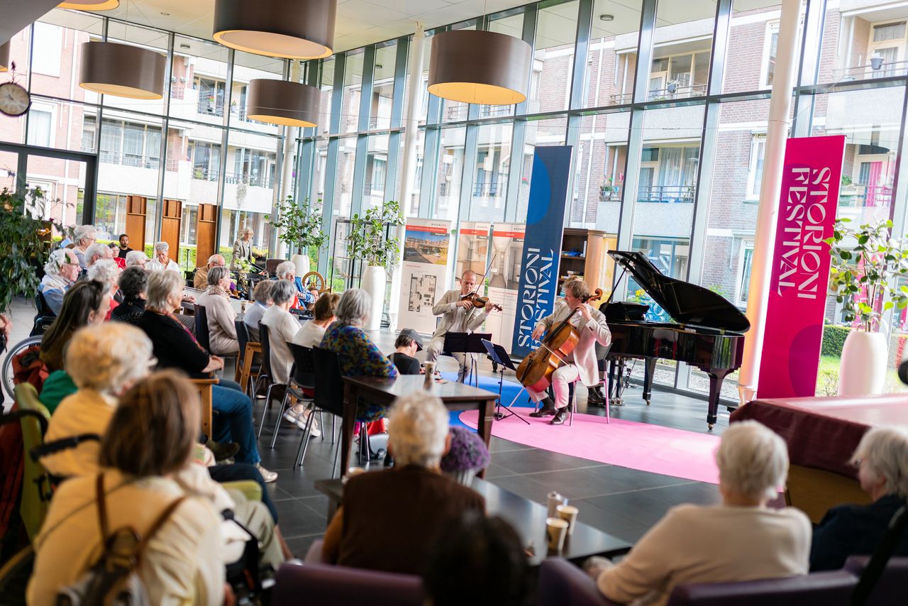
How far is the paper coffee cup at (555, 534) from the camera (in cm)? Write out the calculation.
Endpoints: (556, 517), (556, 555)
Real size ≈ 13.0 cm
Size in pixels = 555 - 517 = 38 px
Focal length ≈ 760 px
Depth = focal length · real size / size in pixels = 760 · 13.0 / 38 = 260.0 cm
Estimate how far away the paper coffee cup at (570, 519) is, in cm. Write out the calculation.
Endpoints: (569, 504), (569, 535)
Real size ≈ 11.0 cm
Size in pixels = 535 - 504 = 31 px
Depth = focal length · real size / size in pixels = 760 · 11.0 / 31 = 269.7 cm
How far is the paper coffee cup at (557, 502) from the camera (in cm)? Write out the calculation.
Endpoints: (555, 491), (555, 517)
Real size ≈ 9.6 cm
Size in pixels = 517 - 491 = 26 px
Depth = focal length · real size / size in pixels = 760 · 9.6 / 26 = 280.6 cm
